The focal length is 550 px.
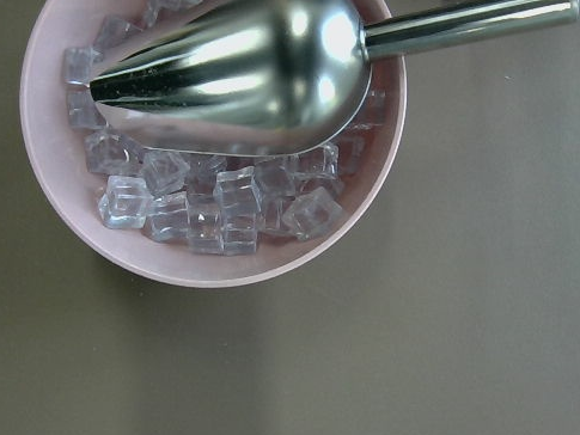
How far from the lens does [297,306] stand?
371 mm

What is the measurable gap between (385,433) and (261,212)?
0.564 feet

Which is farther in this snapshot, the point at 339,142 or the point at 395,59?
the point at 339,142

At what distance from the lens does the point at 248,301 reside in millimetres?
373

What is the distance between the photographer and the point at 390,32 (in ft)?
0.859

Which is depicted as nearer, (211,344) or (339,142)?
(339,142)

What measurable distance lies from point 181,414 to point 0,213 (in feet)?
0.614

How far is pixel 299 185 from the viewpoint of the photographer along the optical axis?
314mm

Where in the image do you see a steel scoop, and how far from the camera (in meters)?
(245,62), 0.271 meters

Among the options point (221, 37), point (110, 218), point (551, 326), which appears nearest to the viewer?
point (221, 37)

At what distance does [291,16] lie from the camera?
264mm

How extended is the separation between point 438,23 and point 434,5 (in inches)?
5.41

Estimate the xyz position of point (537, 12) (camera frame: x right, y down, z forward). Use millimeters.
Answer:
(108, -89, 241)

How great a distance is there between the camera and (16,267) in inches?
15.12

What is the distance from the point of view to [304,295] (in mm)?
371

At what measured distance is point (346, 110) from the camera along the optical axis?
0.277 meters

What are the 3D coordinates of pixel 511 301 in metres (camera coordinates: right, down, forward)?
(0.146, 0.056, 0.363)

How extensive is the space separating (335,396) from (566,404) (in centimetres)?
15.1
